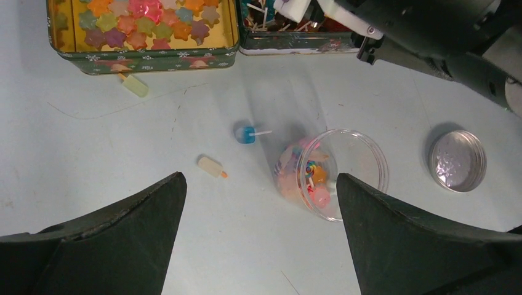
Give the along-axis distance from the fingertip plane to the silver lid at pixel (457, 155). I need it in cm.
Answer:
Still 14.4 cm.
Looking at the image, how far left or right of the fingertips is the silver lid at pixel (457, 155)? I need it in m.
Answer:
0.277 m to the right or so.
